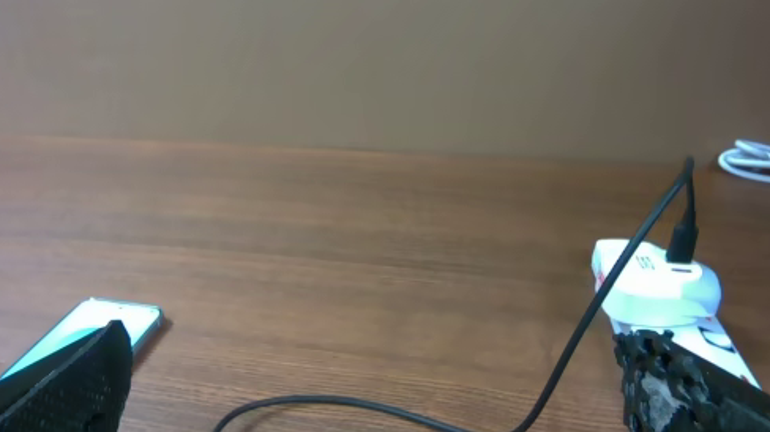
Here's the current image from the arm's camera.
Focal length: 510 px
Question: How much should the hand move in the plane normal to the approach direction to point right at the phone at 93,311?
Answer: Left: 207 mm; down: 177 mm

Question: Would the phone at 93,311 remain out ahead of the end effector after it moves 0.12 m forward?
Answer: Yes

